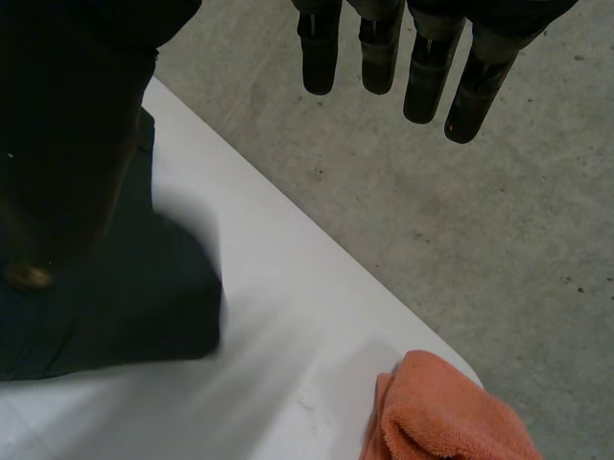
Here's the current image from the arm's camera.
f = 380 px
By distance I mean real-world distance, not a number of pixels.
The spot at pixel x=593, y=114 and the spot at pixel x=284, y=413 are 576 millimetres apart.
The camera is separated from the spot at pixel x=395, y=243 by 655 millimetres.
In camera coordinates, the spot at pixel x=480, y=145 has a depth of 586 millimetres.
